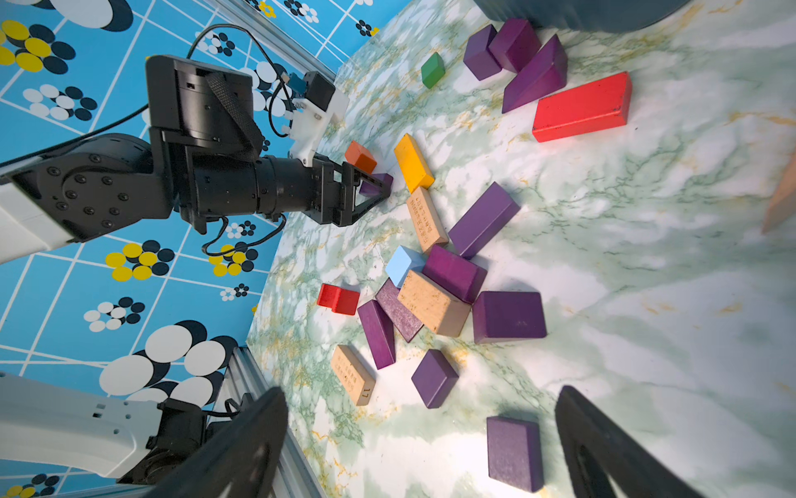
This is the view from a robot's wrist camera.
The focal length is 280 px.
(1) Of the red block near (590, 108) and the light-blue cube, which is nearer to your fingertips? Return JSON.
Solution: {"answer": "light-blue cube"}
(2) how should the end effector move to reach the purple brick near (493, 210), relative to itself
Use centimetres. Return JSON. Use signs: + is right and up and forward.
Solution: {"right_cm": 6.3, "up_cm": 1.0, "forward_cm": 15.1}
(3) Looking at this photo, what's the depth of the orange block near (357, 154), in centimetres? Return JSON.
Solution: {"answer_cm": 41.1}
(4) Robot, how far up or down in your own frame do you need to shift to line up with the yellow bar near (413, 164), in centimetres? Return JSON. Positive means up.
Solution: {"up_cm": 2.0}
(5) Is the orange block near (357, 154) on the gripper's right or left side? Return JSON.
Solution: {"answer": "left"}
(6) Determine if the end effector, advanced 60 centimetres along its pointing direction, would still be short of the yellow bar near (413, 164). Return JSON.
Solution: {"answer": false}
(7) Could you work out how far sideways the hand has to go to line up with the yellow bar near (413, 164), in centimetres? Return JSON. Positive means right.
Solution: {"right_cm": -0.3}
